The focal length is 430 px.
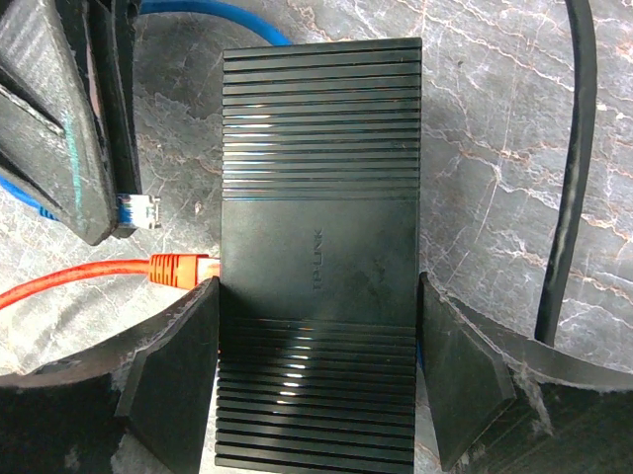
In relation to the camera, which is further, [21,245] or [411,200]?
[21,245]

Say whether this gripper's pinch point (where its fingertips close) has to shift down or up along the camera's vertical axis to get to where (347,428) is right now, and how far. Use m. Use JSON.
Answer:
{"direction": "down", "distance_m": 0.043}

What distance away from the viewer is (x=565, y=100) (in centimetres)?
16.3

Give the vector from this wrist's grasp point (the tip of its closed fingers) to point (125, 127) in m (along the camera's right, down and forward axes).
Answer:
(-0.068, -0.055, 0.000)

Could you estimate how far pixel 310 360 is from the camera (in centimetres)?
13.6

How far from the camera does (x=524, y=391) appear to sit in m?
0.07

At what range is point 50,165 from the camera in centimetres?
13.9

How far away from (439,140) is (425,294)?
2.88 inches

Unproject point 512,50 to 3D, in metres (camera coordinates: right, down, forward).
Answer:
(0.079, -0.075, 0.169)

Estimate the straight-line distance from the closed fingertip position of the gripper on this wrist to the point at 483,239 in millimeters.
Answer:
68

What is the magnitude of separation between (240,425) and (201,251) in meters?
0.08

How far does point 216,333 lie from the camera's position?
0.13 meters

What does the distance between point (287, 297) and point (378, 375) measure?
0.123 ft

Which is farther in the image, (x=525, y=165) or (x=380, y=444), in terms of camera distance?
(x=525, y=165)

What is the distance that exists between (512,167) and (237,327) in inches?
4.72

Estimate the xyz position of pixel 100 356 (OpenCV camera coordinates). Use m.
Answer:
(-0.041, 0.023, 0.081)

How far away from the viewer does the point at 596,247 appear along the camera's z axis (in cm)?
15.6

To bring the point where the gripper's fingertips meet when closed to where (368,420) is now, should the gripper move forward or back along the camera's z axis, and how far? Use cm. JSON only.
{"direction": "back", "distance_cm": 1.8}

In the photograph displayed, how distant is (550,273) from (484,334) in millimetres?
83

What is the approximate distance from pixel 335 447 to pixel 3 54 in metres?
0.16

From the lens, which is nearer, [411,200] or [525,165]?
[411,200]

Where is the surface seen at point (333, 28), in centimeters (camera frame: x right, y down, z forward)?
(0.8, -9.2, 18.7)

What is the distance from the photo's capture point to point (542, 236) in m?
0.16

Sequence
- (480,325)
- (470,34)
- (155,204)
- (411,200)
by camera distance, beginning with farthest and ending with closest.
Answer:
1. (470,34)
2. (155,204)
3. (411,200)
4. (480,325)

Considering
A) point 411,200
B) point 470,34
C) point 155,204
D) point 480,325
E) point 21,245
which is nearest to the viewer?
point 480,325

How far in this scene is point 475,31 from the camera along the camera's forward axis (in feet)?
0.57

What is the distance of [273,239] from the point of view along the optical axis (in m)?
0.14
